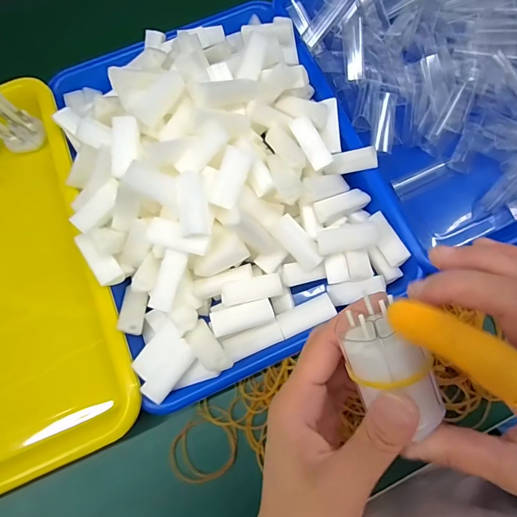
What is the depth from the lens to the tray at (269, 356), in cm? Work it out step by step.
Edge pixels: (139, 44), (275, 365)
True size across the view ≈ 28.5 cm
Size in the image = √((275 - 139)² + (365 - 44)²) = 349 px
Focal length ≈ 390 px
Depth = focal length · true size / size in the image = 390 · 28.5 / 349 = 31.8 cm
